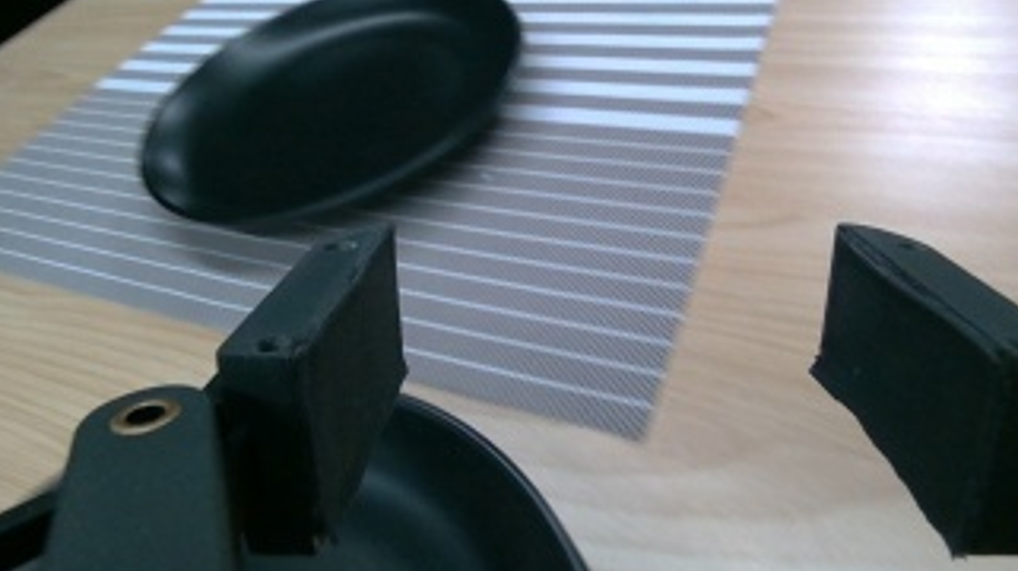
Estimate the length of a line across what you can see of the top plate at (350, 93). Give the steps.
Real size ≈ 20.5 cm
Opposite edges: (152, 192), (513, 12)
Size in pixels = √((513 - 152)² + (192 - 12)²) = 403 px
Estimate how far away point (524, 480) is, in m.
0.17
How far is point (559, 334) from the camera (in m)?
0.26
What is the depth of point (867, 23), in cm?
34.3
